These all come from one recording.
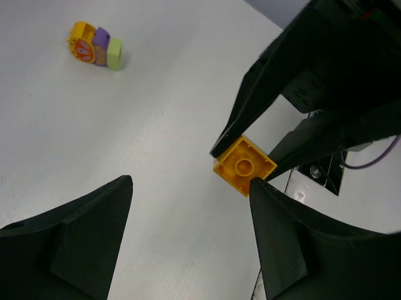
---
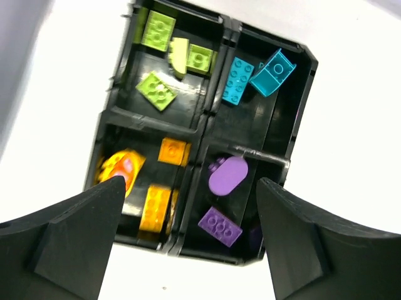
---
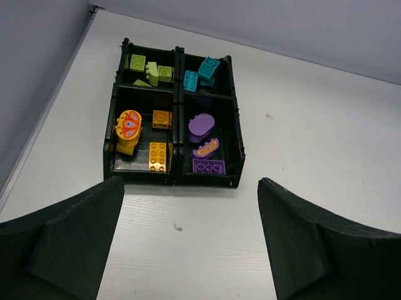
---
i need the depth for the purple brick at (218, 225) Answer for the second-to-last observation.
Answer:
About 36.8 centimeters.
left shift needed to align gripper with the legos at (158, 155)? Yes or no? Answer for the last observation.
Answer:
yes
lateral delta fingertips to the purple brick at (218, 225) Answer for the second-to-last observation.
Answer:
Looks like 3.7 centimeters right.
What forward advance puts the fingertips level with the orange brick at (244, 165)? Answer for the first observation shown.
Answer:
2.2 centimeters along the approach axis.
